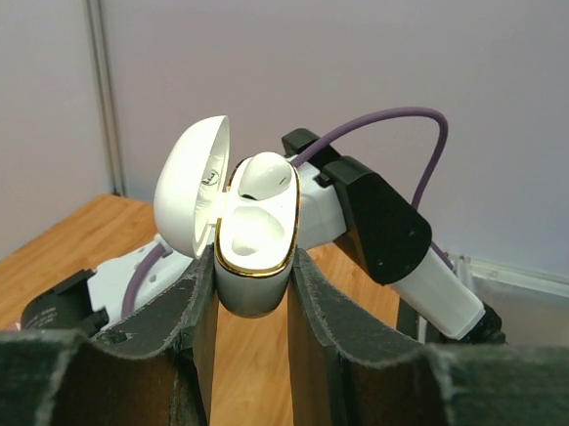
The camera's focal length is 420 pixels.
1. How about the white earbud at x=267, y=176, does it exceed 30 millimeters across? Write 1 for yes and 0 for no.
0
2. What's the range from the camera to the white charging case in mm? A rough figure will do.
Maybe 120 millimeters.
